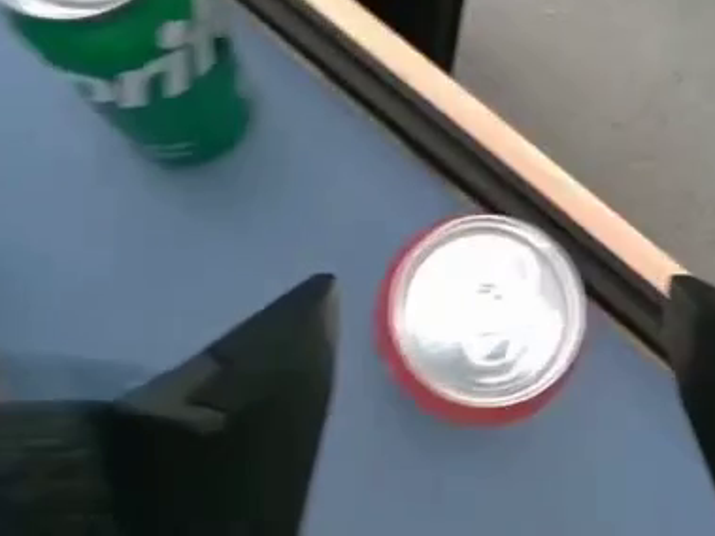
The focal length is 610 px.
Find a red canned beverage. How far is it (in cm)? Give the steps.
Location: (483, 319)
Opposite edges: (417, 242), (550, 392)
Span in the image = √((550 − 417)² + (392 − 242)²) = 200 px
Physical span ≈ 4.3 cm
Distance = focal length × physical span ÷ span in the image = 610 × 4.3 ÷ 200 = 13.1 cm
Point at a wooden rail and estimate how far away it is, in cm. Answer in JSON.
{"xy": [410, 83], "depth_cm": 27.3}
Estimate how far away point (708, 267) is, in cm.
110.5
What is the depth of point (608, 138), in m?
1.186
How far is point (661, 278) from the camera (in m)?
0.245
